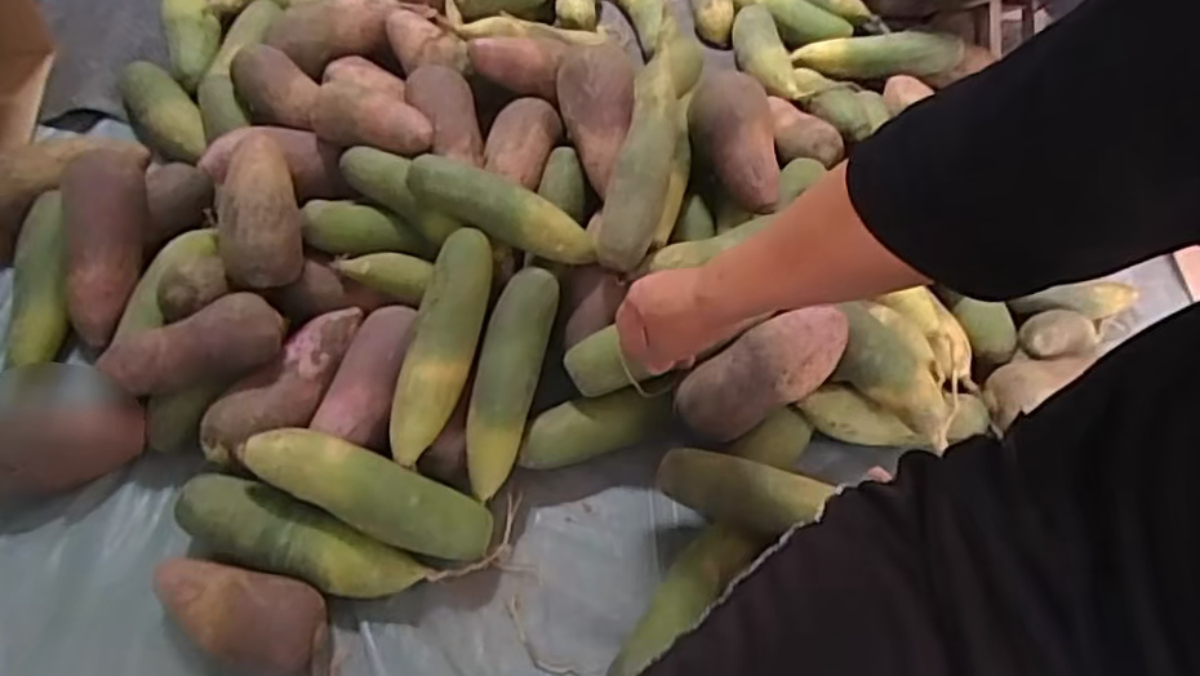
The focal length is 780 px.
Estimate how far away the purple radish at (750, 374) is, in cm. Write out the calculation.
Endpoints: (680, 421), (846, 317)
Physical size ~ 16.5 cm
Size in pixels = sqrt((846 - 680)**2 + (421 - 317)**2) = 196 px
Distance from the camera = focal length * physical size / size in pixels = 780 * 16.5 / 196 = 65.7 cm
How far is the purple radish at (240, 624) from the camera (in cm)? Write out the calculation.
Endpoints: (156, 594), (326, 630)
Physical size ~ 13.0 cm
Size in pixels = sqrt((326 - 156)**2 + (630 - 594)**2) = 174 px
Distance from the camera = focal length * physical size / size in pixels = 780 * 13.0 / 174 = 58.3 cm
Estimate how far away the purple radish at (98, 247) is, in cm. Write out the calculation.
Endpoints: (98, 148), (104, 347)
Physical size ~ 18.5 cm
Size in pixels = sqrt((104 - 98)**2 + (347 - 148)**2) = 199 px
Distance from the camera = focal length * physical size / size in pixels = 780 * 18.5 / 199 = 72.5 cm
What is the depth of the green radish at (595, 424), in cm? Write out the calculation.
Endpoints: (521, 444), (671, 407)
Physical size ~ 13.8 cm
Size in pixels = sqrt((671 - 521)**2 + (444 - 407)**2) = 154 px
Distance from the camera = focal length * physical size / size in pixels = 780 * 13.8 / 154 = 69.9 cm
